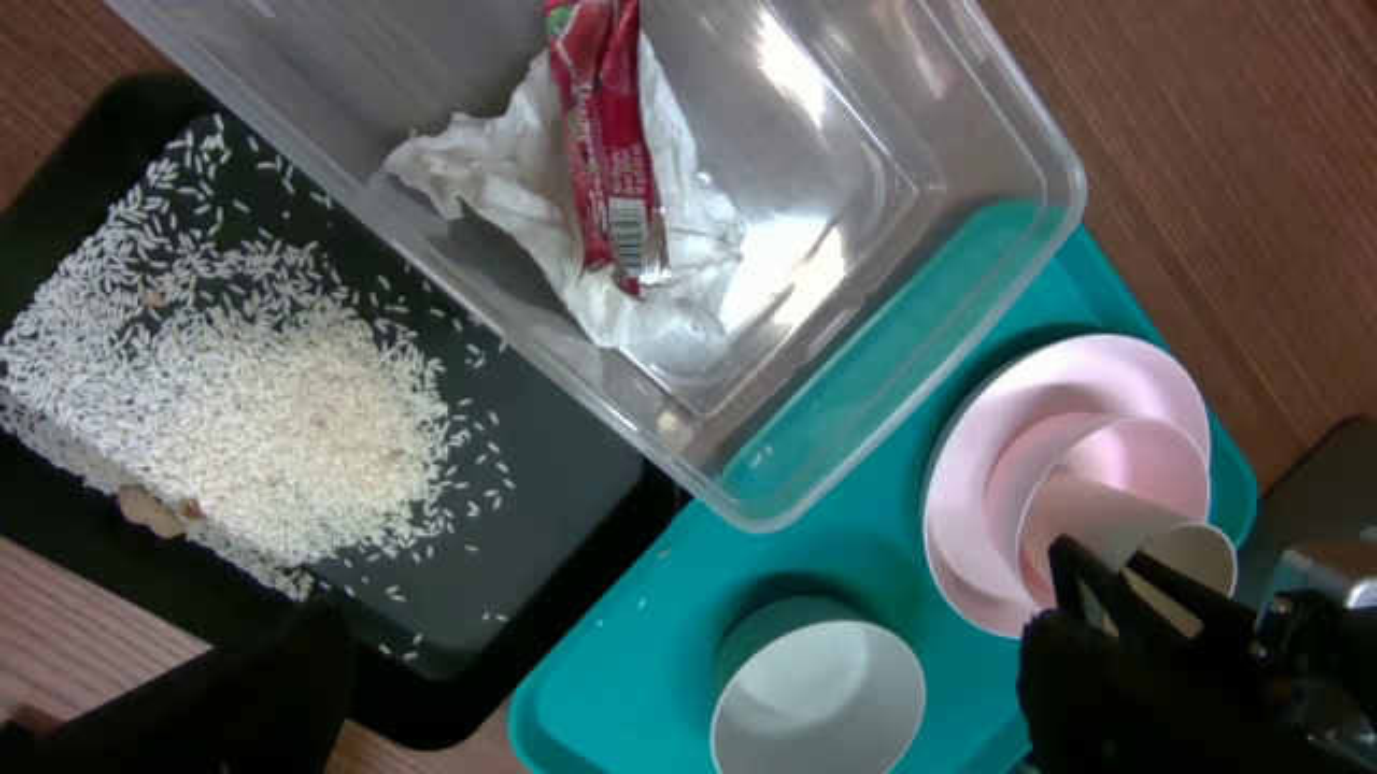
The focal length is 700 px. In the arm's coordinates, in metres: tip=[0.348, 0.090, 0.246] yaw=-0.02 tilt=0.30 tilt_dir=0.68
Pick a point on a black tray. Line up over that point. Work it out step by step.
Black tray: pixel (422, 699)
Where the gripper would land: (572, 337)
Gap right in the picture ≈ -0.081 m
Gap up in the picture ≈ -0.193 m
Picture right, in the arm's axes = (cos(yaw), sin(yaw)) = (cos(-0.02), sin(-0.02)) = (1.000, -0.020)
Picture up, in the arm's axes = (-sin(yaw), cos(yaw)) = (0.020, 1.000)
Move = gap right × picture right + gap up × picture up = -0.081 × (1.000, -0.020) + (-0.193) × (0.020, 1.000) = (-0.085, -0.191) m
Goal = tip + move = (0.348, 0.090) + (-0.085, -0.191) = (0.263, -0.101) m
Distance to move = √((-0.085)² + (-0.191)²) = 0.209 m
Lined up to begin with (within 0.02 m)? 0.209 ≥ 0.02, so no
